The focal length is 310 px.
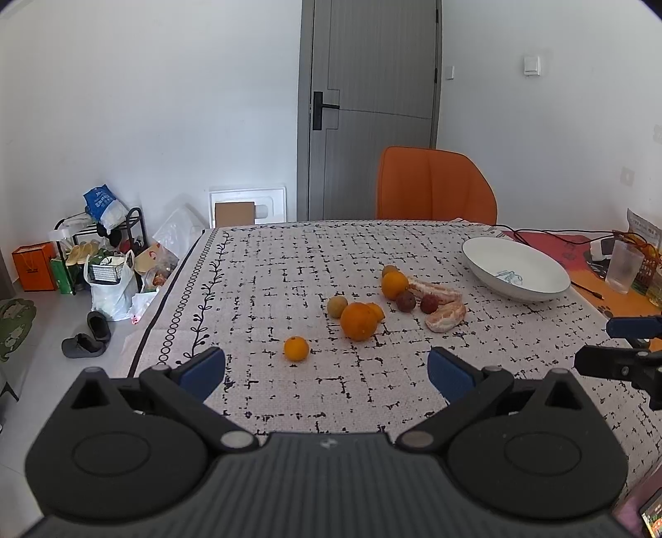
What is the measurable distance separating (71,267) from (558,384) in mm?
2345

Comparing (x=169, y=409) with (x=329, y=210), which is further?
(x=329, y=210)

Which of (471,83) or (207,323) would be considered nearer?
(207,323)

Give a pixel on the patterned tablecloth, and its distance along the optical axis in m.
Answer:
[290,257], 0.514 m

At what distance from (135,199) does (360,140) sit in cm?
147.9

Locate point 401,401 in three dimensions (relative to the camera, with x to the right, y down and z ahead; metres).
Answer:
(0.067, 0.115, 0.263)

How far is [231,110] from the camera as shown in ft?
5.049

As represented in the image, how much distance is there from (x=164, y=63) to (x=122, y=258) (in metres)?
1.179

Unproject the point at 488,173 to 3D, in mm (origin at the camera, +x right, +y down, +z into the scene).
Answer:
(812, -523, 1349)

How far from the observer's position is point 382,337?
345 mm

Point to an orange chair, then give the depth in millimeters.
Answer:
(434, 186), 991 millimeters

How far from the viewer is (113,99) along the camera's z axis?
1312mm

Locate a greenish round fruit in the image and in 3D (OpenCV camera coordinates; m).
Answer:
[337, 307], at (0.011, 0.037, 0.369)

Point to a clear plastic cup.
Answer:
[624,266]

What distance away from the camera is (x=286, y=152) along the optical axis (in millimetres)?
1717

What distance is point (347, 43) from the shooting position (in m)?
1.435

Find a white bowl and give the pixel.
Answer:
(476, 252)

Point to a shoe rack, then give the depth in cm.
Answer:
(99,244), 156.5 cm

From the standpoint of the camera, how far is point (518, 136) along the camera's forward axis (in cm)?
108.4

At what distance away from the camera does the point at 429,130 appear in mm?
1773

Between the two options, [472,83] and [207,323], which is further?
[472,83]

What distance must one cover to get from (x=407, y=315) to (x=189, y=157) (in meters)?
1.727

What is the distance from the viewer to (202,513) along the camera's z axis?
0.121 ft
